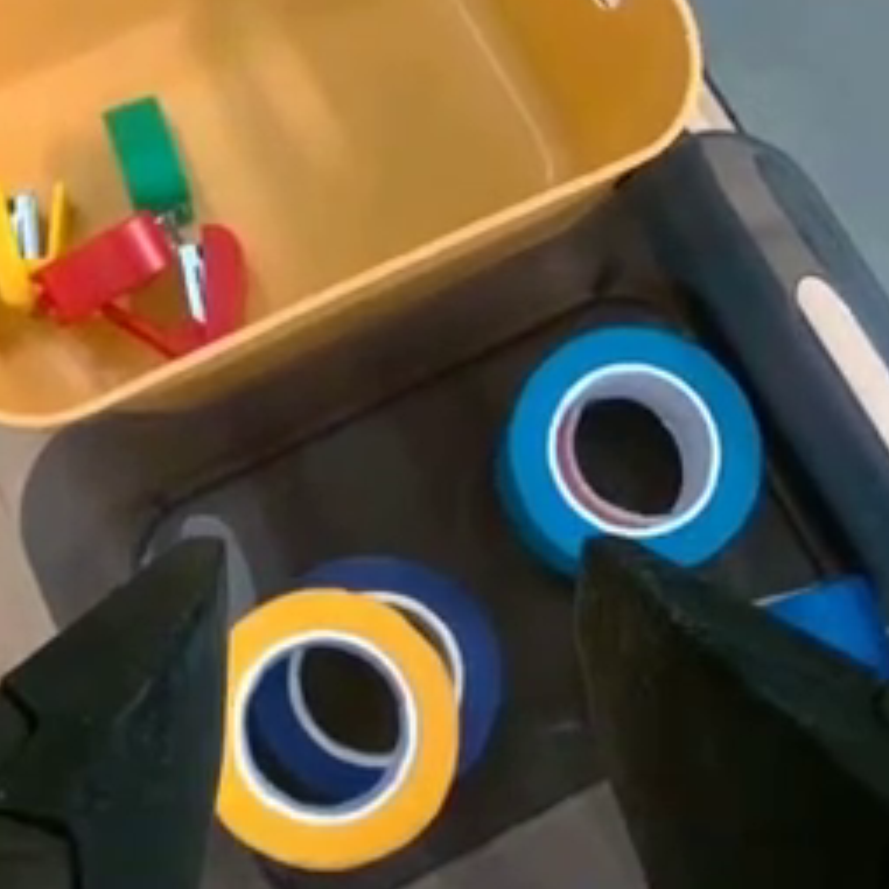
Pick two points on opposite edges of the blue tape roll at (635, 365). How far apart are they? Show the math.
Actual size ≈ 6.2 cm
Edge pixels: (501, 454), (756, 440)
Size in pixels = √((756 − 501)² + (454 − 440)²) = 255 px
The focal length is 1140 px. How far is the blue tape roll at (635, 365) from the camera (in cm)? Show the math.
Distance from the camera = focal length × actual size / size in pixels = 1140 × 6.2 / 255 = 27.7 cm
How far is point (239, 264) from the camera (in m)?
0.325
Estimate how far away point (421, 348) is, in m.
0.333
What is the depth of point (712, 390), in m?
0.277
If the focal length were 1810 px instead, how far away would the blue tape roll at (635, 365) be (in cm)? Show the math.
Distance from the camera = focal length × actual size / size in pixels = 1810 × 6.2 / 255 = 44.0 cm
